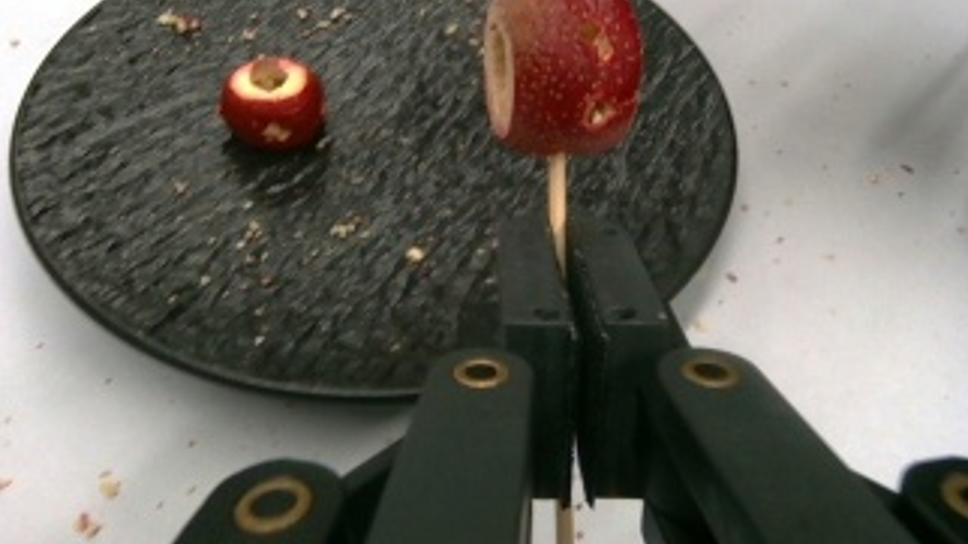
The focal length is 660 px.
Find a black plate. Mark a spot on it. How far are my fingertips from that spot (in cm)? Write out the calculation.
Where the fingertips would meet: pixel (546, 275), depth ≈ 11.4 cm
Black plate: pixel (220, 247), depth ≈ 16.7 cm
Forward = object depth - fingertip depth = 16.7 - 11.4 = 5.3 cm
Right of the fingertips ≈ -7.9 cm
Down from the fingertips ≈ -0.3 cm
Total distance = √(forward² + right² + down²) = √(5.3² + (-7.9)² + (-0.3)²) = 9.5 cm
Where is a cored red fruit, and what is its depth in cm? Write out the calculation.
Pixel: (563, 28)
Opposite edges: (485, 58), (641, 58)
Span in pixels = 641 - 485 = 156 px
Actual span ≈ 2.1 cm
Depth = focal length · actual span / span in pixels = 660 · 2.1 / 156 = 8.9 cm
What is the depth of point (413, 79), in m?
0.224
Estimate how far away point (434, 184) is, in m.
0.193
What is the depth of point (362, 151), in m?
0.200
